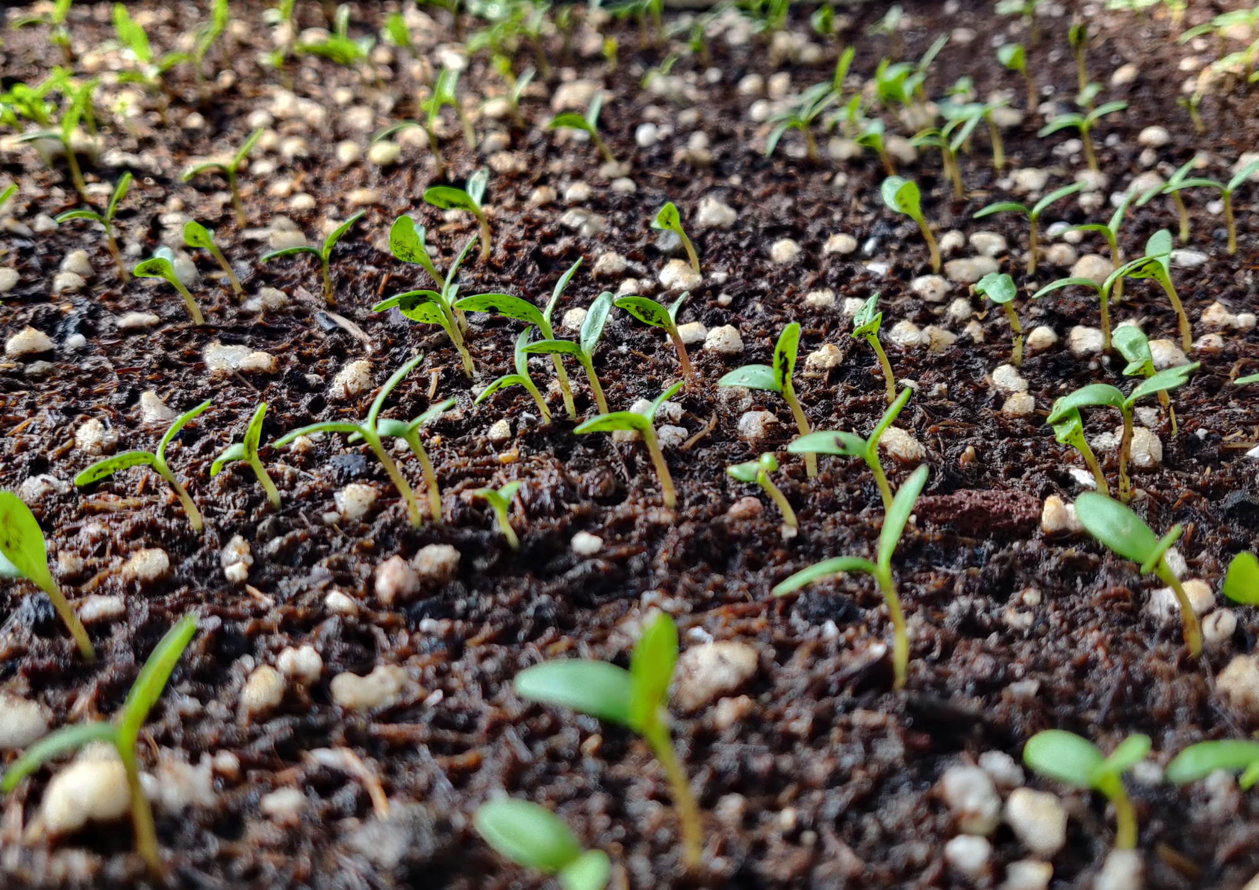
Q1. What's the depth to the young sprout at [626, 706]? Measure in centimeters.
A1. About 12.6 centimetres

